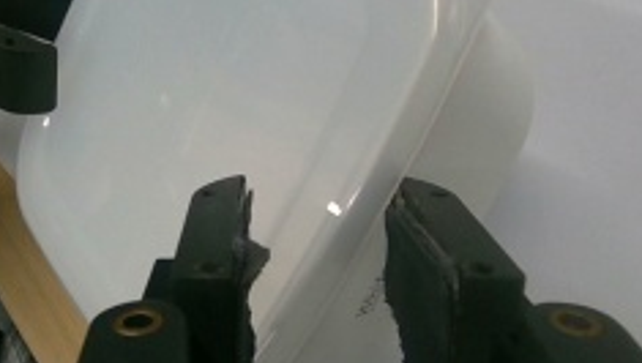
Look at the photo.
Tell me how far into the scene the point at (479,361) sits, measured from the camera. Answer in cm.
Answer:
7.4 cm
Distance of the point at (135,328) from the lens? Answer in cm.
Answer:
6.6 cm
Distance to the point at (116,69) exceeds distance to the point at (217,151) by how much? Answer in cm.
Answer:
3.4 cm
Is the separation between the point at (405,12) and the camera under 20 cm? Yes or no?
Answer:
Yes
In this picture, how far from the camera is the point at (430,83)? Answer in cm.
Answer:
9.9 cm
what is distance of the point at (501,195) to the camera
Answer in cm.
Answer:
17.7 cm
